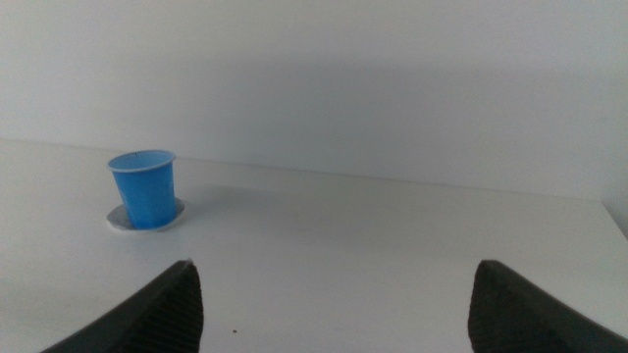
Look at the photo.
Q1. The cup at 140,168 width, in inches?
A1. 2.3 in.

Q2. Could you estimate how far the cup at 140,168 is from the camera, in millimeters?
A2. 516 mm.

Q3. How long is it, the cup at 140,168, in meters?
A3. 0.091 m.

